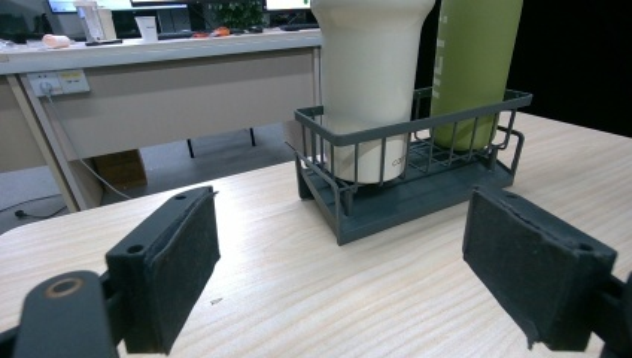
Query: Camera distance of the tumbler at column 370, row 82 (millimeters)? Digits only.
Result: 253
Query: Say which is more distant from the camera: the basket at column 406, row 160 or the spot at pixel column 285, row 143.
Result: spot at pixel column 285, row 143
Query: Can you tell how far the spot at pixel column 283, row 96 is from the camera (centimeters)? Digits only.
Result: 162.5
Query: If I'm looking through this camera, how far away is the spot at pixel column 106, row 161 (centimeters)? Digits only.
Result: 169.0
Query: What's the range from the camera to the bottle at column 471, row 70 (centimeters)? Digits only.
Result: 31.1
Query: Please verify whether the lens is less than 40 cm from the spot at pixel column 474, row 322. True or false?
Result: True
